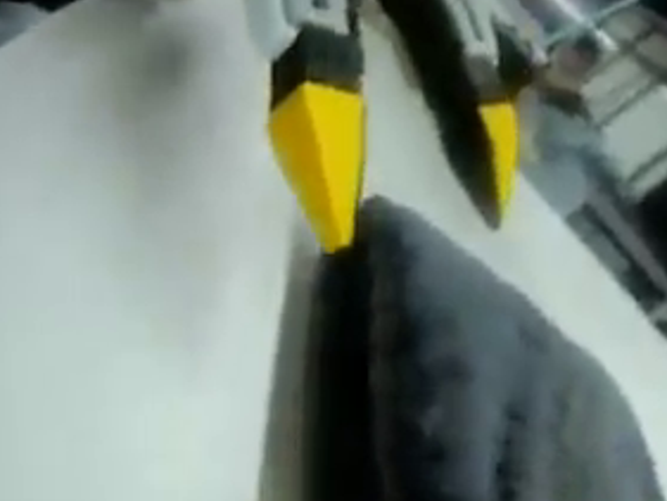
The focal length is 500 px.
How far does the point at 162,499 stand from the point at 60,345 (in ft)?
0.162

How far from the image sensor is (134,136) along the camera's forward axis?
0.193 meters

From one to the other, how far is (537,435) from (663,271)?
262.1cm

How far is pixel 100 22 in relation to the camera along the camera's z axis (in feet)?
0.713

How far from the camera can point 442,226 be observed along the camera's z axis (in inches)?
13.89

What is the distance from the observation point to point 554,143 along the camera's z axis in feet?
7.346

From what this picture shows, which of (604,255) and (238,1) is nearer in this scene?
(238,1)

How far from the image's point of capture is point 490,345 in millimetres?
178

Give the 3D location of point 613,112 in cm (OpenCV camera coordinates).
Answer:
(280.5, -150.2, 449.4)

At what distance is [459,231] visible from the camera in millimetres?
369

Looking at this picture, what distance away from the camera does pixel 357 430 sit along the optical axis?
0.589 feet

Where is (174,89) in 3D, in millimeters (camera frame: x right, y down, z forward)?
(-80, -78, 230)

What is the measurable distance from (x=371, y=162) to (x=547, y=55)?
0.361 meters

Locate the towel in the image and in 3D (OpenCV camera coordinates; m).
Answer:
(483,395), at (0.050, 0.049, 0.160)

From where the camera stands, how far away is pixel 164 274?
0.540ft

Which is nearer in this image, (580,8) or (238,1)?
(238,1)

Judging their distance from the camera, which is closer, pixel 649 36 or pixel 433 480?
pixel 433 480

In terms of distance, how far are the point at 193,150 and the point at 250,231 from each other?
0.046 m
